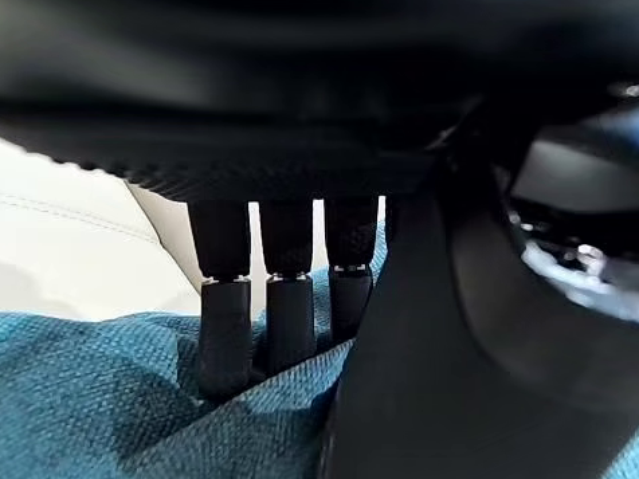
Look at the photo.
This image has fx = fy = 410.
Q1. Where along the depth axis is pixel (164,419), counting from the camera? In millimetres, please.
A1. 102 mm

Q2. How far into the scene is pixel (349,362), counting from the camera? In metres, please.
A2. 0.091 m

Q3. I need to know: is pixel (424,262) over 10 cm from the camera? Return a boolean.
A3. false

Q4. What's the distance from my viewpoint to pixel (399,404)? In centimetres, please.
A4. 8.0 cm

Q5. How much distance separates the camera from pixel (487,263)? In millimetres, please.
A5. 65 mm

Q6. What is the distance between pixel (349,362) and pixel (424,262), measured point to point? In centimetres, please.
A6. 3.2 cm

